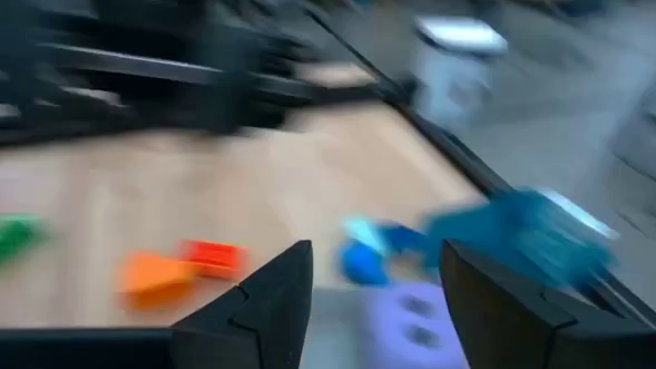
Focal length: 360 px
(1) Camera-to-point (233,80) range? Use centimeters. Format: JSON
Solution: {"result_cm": 18.0}
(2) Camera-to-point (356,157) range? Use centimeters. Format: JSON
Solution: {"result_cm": 59.7}
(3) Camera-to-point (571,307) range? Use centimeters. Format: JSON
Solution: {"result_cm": 6.1}
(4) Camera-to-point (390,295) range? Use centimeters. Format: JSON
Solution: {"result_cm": 30.4}
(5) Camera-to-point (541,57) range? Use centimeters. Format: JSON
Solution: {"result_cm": 373.6}
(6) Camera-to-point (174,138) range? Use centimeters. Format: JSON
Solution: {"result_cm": 59.2}
